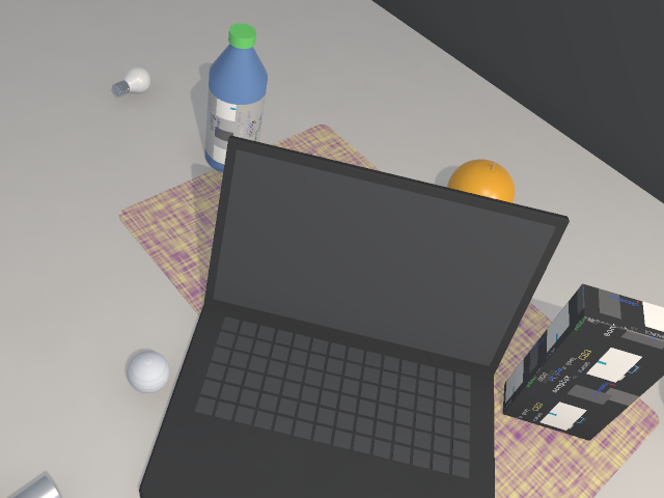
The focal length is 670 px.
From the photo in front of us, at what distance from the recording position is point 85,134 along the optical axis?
0.846 m

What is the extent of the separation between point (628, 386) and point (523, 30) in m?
0.630

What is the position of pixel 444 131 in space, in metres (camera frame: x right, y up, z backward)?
(0.164, 0.172, -0.985)

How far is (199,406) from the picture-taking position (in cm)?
62.3

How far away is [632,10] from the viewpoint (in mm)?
916

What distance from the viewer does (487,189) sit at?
31.98 inches

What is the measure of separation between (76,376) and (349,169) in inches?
12.88

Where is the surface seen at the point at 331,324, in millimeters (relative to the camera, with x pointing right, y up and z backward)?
(-1, -78, -696)

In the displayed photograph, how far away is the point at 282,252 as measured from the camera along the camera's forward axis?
0.655 meters

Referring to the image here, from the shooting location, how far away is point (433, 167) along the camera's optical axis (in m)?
0.928

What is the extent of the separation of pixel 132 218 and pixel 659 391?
0.623 m

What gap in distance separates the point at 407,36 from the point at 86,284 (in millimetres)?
704

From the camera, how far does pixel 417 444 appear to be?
64.1 centimetres

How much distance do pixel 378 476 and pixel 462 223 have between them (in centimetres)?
24.4

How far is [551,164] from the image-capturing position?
98.0 cm

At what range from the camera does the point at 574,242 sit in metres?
0.883

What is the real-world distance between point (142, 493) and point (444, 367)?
1.062 ft

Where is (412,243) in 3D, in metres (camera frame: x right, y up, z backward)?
(0.076, 0.005, -0.636)
